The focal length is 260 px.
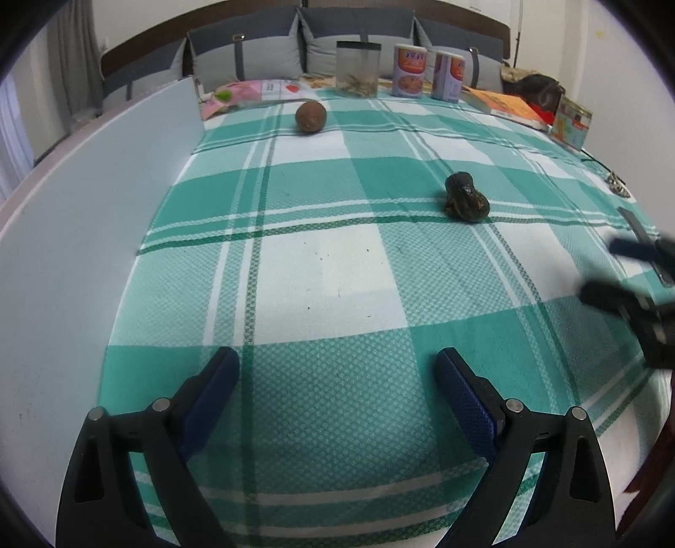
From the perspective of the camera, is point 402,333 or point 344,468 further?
point 402,333

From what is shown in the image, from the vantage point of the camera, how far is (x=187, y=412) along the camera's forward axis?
0.213 feet

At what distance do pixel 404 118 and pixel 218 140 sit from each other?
0.264 metres

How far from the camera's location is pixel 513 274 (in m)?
0.142

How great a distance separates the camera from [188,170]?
23.9 centimetres

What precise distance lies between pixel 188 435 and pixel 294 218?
0.148 metres

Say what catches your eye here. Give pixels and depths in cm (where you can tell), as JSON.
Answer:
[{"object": "clear jar", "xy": [357, 70]}, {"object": "orange book", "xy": [506, 105], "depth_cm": 41.3}, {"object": "white board", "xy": [85, 235]}, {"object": "pink packet", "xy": [249, 90], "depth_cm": 35.5}]

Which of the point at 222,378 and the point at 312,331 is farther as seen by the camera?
the point at 312,331

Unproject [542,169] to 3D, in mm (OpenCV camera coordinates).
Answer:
(292, -153, 253)

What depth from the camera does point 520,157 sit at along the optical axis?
266 millimetres

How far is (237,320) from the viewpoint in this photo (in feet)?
0.420

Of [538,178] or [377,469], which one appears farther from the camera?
[538,178]

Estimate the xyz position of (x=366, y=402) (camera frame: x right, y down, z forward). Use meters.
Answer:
(0.014, 0.053, 0.102)

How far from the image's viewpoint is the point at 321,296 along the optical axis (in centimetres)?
13.7

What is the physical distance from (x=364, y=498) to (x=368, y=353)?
6.7cm

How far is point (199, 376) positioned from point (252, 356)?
0.033m

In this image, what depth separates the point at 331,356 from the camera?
0.381ft

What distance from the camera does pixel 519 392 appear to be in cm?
9.6
